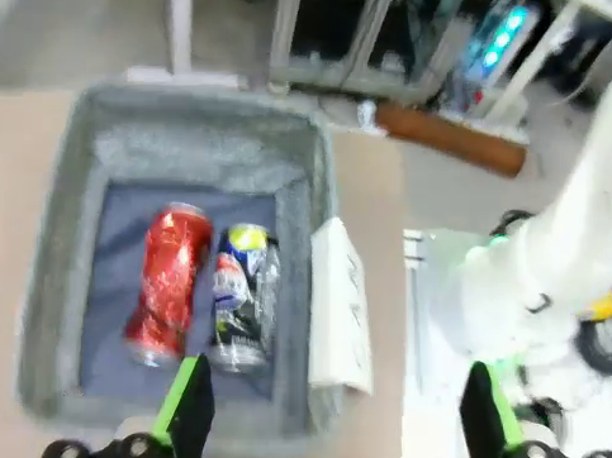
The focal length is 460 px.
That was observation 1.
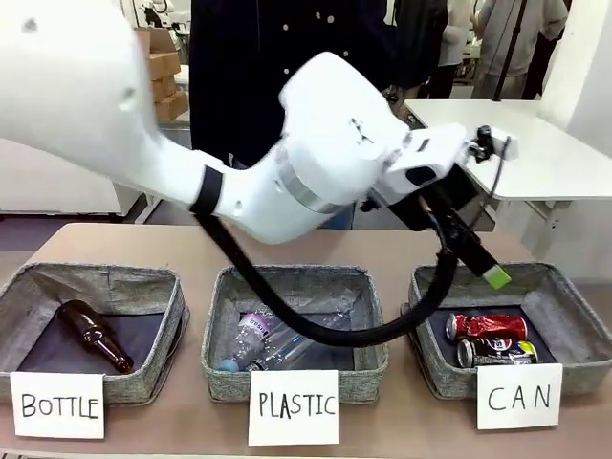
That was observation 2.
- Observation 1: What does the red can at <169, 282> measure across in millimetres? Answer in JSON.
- {"value_mm": 44}
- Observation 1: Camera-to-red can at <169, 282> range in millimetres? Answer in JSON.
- {"value_mm": 350}
